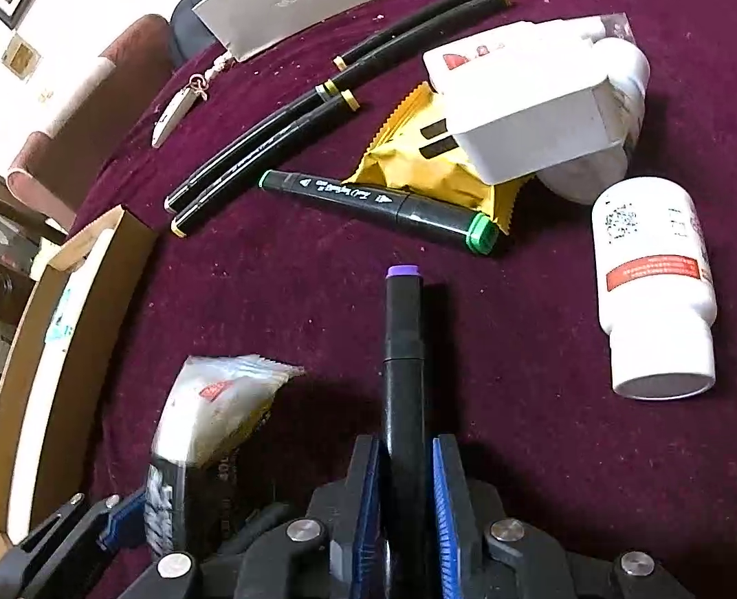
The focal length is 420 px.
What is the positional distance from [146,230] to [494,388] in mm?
279

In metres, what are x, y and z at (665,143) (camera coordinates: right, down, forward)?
(0.117, -0.068, 0.133)

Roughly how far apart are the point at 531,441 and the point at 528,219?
0.265 ft

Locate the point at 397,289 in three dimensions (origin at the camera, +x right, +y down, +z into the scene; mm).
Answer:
(10, -3, 143)

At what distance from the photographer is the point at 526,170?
116 mm

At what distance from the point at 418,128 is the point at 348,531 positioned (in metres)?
0.15

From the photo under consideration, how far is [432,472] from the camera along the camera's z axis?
11.1cm

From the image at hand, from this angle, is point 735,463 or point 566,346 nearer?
point 735,463

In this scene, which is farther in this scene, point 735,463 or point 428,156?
point 428,156

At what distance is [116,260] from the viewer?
0.865 feet

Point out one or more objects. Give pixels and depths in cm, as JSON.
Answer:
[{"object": "purple-capped marker", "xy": [404, 375], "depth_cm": 12.5}, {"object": "white plug", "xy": [530, 113], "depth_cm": 10.2}, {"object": "yellow snack bag", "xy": [427, 168], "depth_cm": 15.1}, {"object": "green-capped marker", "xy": [379, 206], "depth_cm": 17.0}, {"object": "white pill bottle", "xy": [654, 285], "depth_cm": 8.4}]

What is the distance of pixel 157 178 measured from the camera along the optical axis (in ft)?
1.23

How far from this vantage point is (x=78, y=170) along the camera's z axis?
1.16 metres

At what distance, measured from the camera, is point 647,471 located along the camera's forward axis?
89 mm

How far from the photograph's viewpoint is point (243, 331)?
19.4 cm

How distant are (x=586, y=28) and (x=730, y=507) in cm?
21.1

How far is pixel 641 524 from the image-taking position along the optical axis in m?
0.08

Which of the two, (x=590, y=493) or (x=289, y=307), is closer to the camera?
(x=590, y=493)
